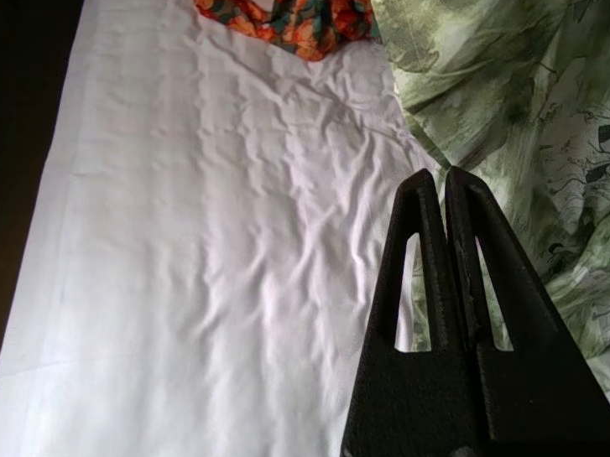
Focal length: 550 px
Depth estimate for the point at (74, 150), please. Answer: About 87.3 centimeters.
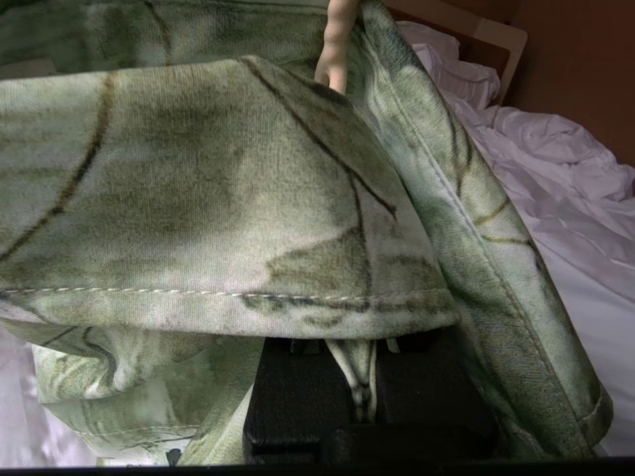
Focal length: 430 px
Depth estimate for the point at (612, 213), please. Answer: About 122.4 centimeters.
